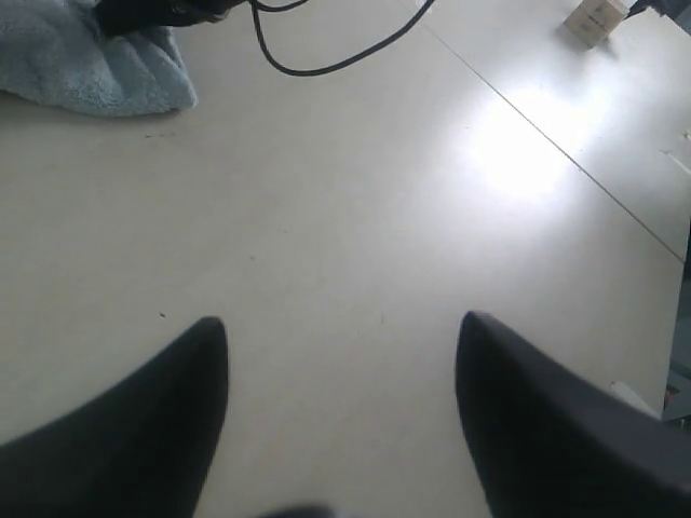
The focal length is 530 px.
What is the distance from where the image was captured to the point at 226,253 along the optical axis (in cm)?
36.2

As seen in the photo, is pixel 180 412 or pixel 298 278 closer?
pixel 180 412

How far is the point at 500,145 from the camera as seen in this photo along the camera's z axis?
2.101 feet

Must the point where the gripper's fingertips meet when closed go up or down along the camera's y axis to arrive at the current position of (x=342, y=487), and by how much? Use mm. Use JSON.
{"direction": "down", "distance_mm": 112}

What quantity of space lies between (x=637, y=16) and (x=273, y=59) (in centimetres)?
128.1

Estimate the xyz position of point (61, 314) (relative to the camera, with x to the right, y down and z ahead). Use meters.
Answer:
(-0.152, 0.043, 0.289)

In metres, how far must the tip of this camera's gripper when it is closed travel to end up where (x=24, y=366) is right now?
0.220

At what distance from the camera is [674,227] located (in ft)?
2.440

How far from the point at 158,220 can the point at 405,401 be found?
20.5cm

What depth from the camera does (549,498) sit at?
0.076m

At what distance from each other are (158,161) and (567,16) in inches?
39.96

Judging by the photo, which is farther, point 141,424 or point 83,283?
point 83,283

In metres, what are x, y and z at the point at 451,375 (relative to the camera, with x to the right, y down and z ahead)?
(0.080, 0.103, 0.393)

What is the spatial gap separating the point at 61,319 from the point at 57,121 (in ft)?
0.487

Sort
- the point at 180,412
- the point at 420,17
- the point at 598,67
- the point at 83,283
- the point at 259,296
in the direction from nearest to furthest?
the point at 180,412, the point at 83,283, the point at 259,296, the point at 420,17, the point at 598,67

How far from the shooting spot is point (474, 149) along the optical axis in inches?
23.76

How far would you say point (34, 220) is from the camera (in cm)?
31.3

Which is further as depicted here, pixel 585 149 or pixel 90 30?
pixel 585 149

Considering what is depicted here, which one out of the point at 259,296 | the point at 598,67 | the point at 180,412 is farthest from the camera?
the point at 598,67

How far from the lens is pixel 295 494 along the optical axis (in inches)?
11.45

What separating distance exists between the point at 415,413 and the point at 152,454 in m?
0.307

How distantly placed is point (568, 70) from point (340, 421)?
0.804 m

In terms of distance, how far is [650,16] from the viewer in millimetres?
1483

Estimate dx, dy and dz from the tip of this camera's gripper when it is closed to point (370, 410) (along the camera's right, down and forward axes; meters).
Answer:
(0.016, 0.081, 0.223)

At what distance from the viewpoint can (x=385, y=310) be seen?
398 millimetres

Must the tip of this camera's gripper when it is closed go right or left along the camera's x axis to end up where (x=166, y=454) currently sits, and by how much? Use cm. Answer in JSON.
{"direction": "left", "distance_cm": 2.8}

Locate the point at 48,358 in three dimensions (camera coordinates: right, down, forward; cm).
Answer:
(-15.1, 6.3, 27.4)
